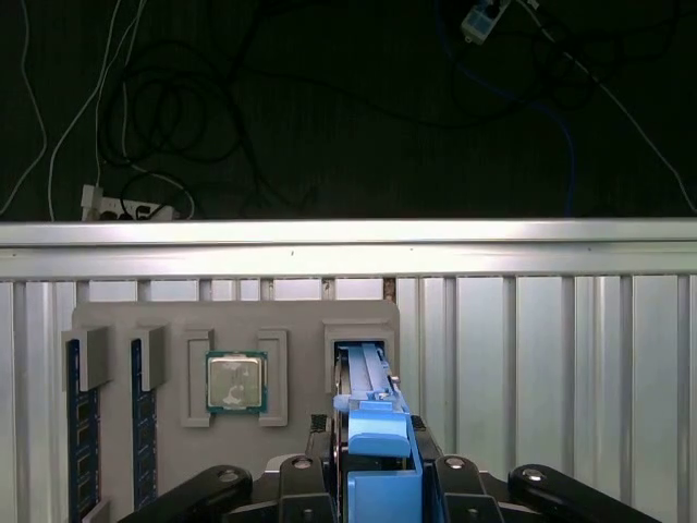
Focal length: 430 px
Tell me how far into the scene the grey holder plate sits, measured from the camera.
273 millimeters

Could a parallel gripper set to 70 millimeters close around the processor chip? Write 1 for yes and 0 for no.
1

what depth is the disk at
146 millimeters

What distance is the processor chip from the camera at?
260 millimeters

